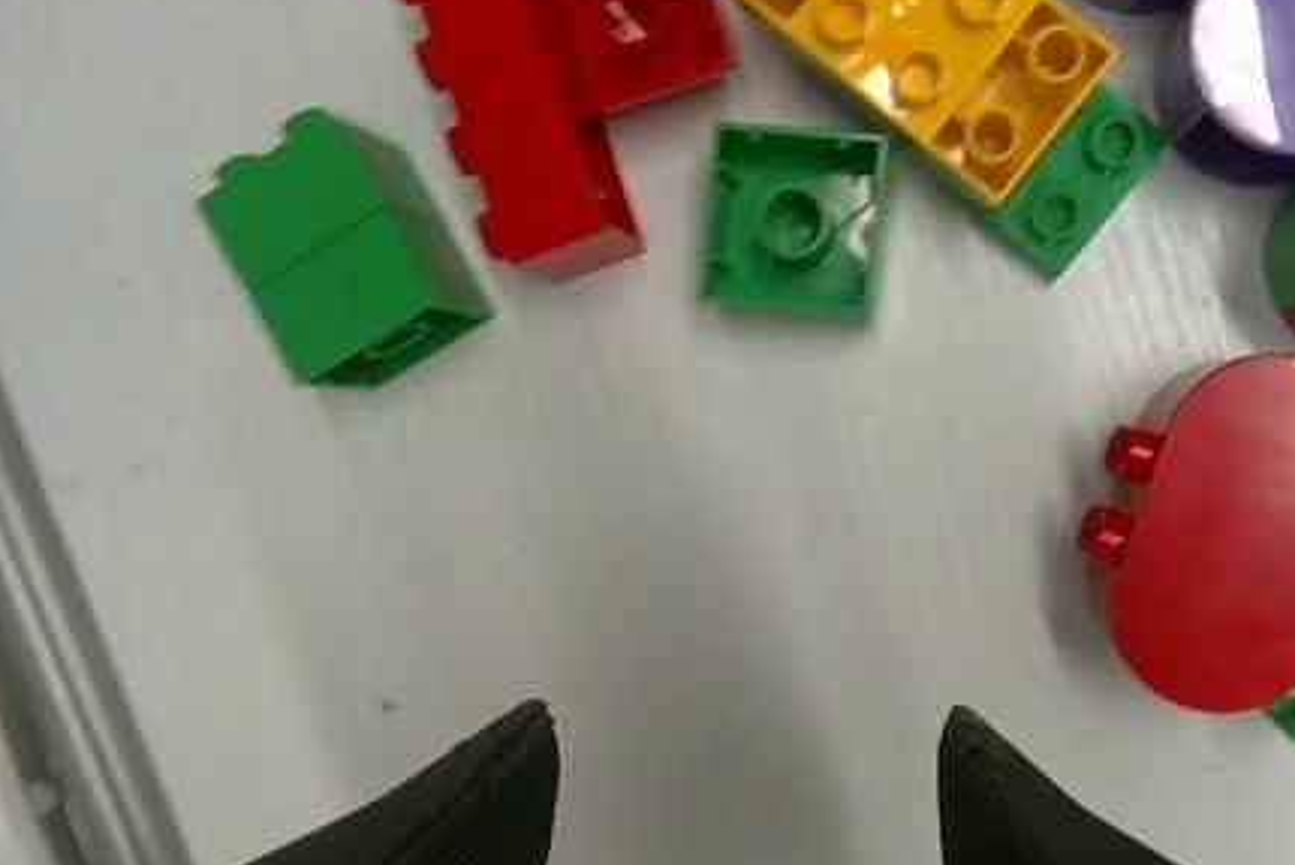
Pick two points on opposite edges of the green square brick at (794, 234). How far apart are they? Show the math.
Physical size ≈ 3.1 cm
Endpoints: (787, 310), (805, 130)
Apparent size = sqrt((805 - 787)^2 + (310 - 130)^2) = 181 px
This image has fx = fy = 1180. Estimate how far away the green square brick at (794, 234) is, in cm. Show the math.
Distance from the camera = focal length * physical size / apparent size = 1180 * 3.1 / 181 = 20.2 cm
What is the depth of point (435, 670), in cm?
25.6
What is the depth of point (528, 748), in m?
0.134
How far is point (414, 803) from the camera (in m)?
0.110
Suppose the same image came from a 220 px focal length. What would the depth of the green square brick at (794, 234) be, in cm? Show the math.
Distance from the camera = focal length * physical size / apparent size = 220 * 3.1 / 181 = 3.8 cm
